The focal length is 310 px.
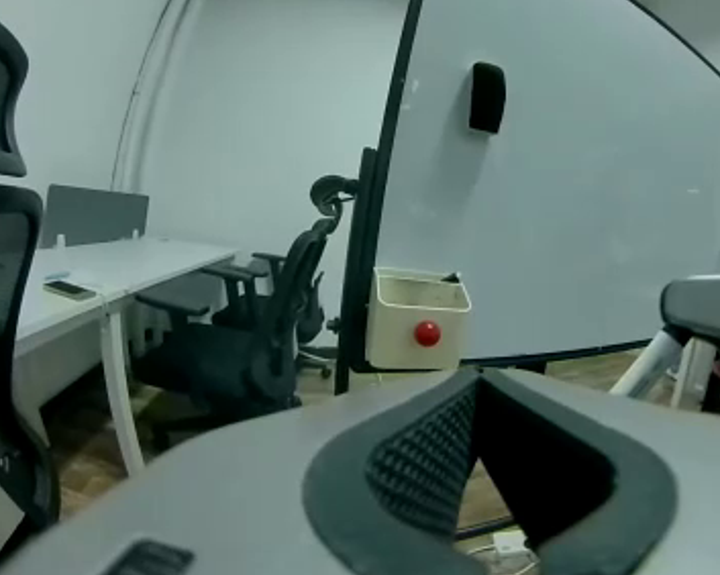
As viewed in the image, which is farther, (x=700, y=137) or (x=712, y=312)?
(x=700, y=137)

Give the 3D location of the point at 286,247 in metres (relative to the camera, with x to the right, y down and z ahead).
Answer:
(-0.511, -0.263, 2.221)

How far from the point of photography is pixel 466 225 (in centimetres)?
44.6

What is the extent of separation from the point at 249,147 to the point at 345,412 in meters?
2.272

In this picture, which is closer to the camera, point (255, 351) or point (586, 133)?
point (586, 133)

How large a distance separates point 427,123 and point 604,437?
0.453 meters

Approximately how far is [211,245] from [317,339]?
3.177 feet

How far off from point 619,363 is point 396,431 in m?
2.990

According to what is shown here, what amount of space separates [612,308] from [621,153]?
338 mm

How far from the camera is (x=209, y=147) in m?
1.968

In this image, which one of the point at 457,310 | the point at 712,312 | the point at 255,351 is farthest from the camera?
the point at 255,351

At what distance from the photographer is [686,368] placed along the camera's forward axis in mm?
1116

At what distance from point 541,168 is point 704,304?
17.24 inches

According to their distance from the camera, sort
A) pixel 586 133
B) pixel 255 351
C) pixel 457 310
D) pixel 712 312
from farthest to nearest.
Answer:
pixel 255 351
pixel 586 133
pixel 457 310
pixel 712 312

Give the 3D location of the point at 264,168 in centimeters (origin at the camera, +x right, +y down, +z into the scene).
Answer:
(-67.9, -76.7, 206.1)

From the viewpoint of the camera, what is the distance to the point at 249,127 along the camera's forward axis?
6.481ft

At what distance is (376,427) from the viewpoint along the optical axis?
7.9cm

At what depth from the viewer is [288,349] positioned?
1.285 metres

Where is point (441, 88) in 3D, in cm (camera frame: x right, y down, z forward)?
(10.7, -30.2, 39.6)

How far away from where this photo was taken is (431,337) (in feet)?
1.179

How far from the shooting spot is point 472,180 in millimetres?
430

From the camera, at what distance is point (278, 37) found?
181.8 cm
